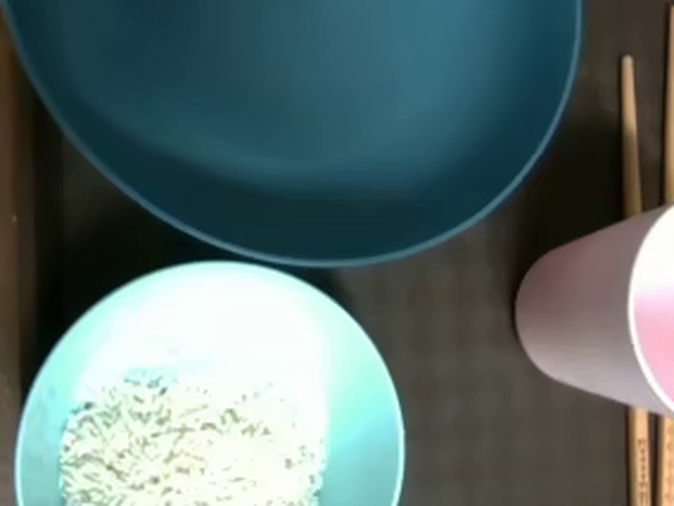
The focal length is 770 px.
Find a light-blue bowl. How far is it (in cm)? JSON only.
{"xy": [210, 317], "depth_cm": 27.0}
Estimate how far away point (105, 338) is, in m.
0.26
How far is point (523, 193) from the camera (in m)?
0.32
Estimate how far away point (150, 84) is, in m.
0.28
